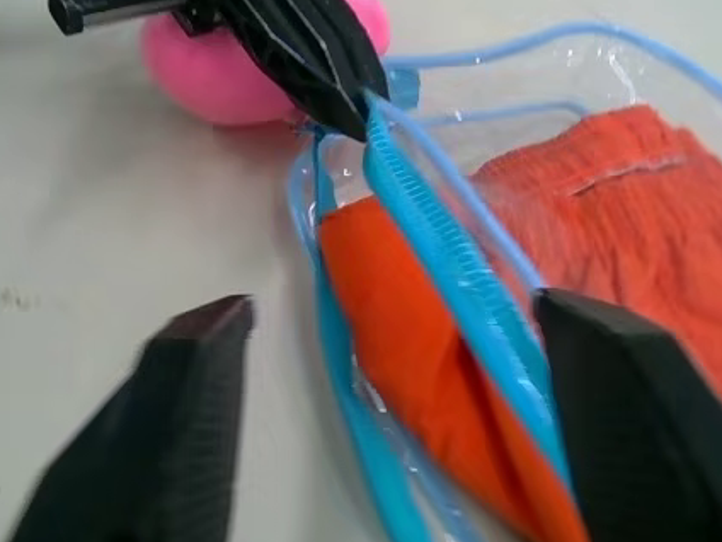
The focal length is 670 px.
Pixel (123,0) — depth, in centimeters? Somewhere near 20.6 centimeters.
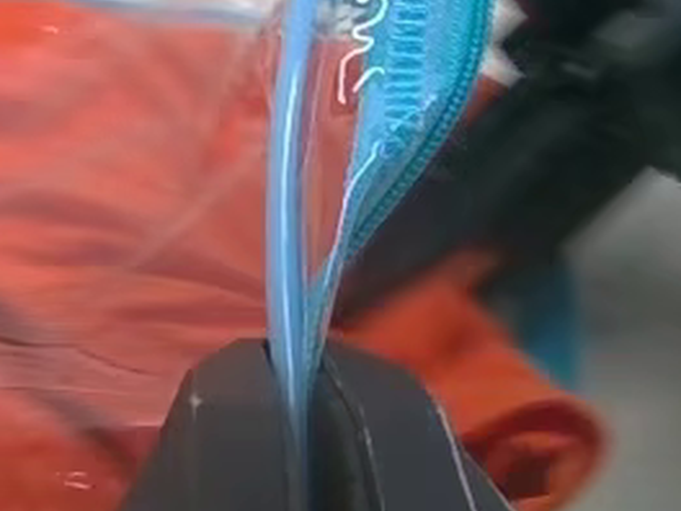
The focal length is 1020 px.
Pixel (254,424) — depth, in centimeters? Somewhere near 7.3 centimeters.
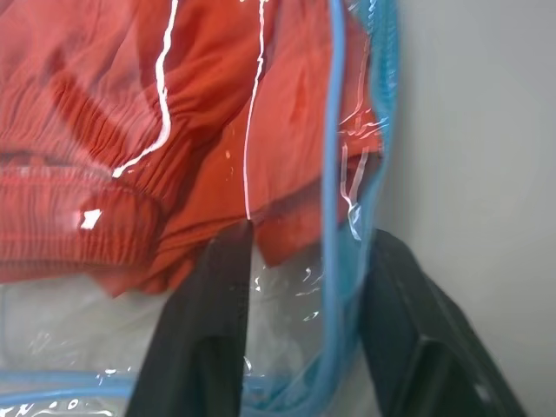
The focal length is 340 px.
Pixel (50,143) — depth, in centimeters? Somewhere near 11.8 centimeters.
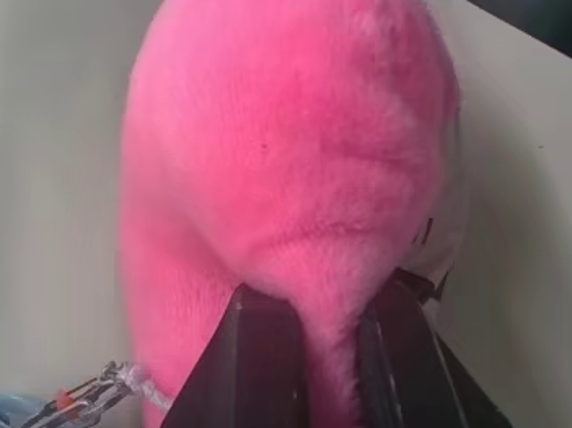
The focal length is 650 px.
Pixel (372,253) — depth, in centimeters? Somewhere near 7.6 centimeters.
